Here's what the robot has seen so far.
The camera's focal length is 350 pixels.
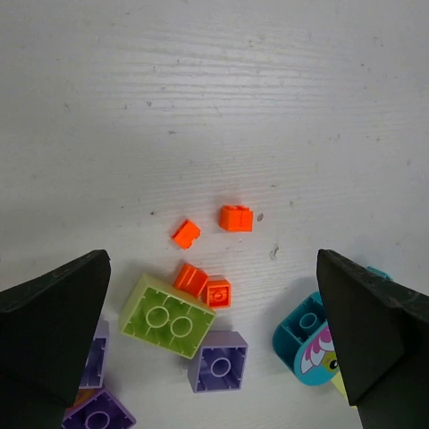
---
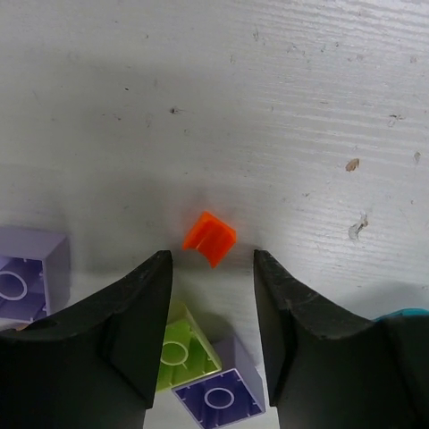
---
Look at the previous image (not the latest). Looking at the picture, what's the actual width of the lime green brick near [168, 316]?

34 millimetres.

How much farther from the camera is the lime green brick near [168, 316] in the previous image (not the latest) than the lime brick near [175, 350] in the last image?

55 millimetres.

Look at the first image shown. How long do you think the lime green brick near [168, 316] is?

51 millimetres.

